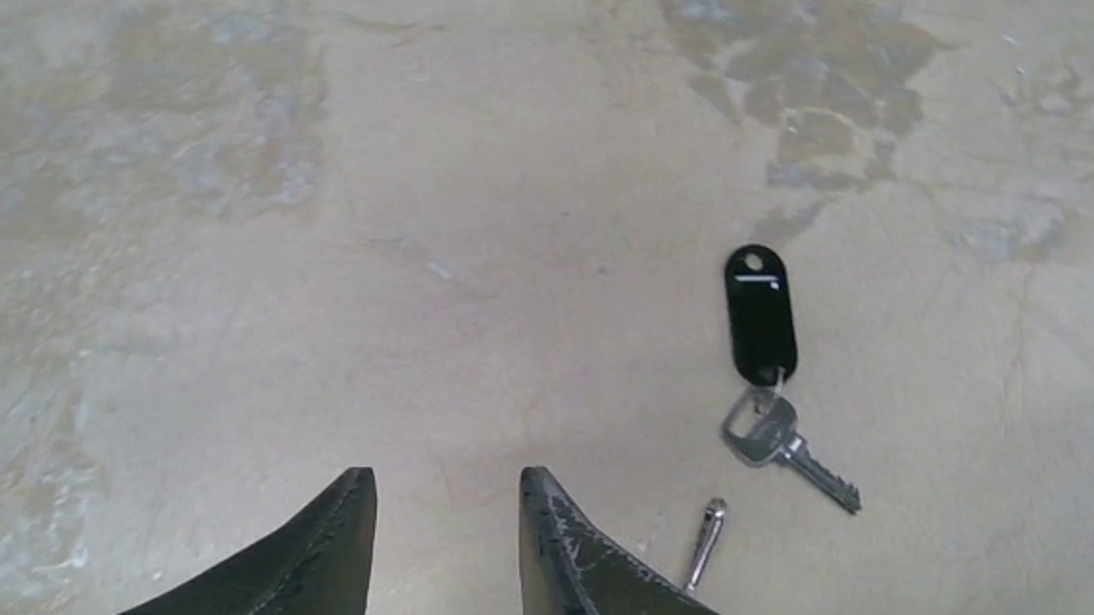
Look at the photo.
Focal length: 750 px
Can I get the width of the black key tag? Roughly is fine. 0.02 meters
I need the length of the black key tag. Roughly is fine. 0.05 meters
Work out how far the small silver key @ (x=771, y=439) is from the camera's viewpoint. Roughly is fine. 0.24 meters
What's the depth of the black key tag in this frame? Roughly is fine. 0.25 meters
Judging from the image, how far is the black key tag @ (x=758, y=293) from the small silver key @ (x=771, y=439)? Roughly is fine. 0.05 meters
